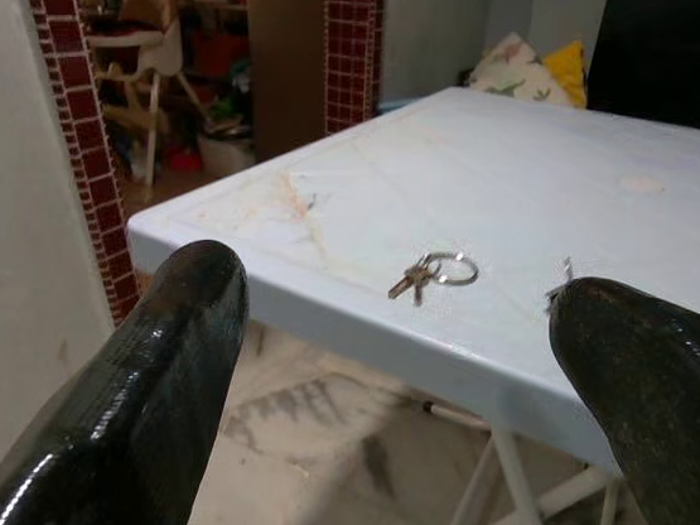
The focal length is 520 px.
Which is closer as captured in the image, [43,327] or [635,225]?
[635,225]

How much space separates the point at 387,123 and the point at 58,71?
0.503m

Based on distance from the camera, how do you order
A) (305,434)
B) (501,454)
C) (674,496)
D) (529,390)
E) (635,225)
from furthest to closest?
(305,434)
(501,454)
(635,225)
(529,390)
(674,496)

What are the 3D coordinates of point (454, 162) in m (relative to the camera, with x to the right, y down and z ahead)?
(0.127, -0.122, 0.615)

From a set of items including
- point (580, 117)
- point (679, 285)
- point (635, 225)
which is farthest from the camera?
point (580, 117)

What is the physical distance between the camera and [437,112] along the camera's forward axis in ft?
2.810

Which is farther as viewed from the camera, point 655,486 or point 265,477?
point 265,477

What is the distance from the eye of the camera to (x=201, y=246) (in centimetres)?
9.7

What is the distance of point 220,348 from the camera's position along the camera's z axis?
3.42 inches

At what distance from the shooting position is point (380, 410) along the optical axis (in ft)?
3.838

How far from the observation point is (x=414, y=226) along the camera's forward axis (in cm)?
44.9

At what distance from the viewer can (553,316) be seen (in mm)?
104

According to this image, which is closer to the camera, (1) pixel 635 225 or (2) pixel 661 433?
(2) pixel 661 433

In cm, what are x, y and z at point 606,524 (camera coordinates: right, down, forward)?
(40.4, 41.3, 79.0)

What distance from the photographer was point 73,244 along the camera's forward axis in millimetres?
904

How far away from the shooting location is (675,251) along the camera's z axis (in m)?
0.418

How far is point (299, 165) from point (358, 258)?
218mm

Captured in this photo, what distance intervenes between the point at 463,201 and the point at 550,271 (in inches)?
5.57

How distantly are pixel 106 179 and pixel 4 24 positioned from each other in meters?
0.256

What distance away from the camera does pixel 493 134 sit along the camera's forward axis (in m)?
0.775

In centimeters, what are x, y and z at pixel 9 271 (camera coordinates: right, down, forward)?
(-54.1, 1.5, 83.8)

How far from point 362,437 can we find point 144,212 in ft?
2.602

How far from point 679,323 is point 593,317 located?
0.056 ft
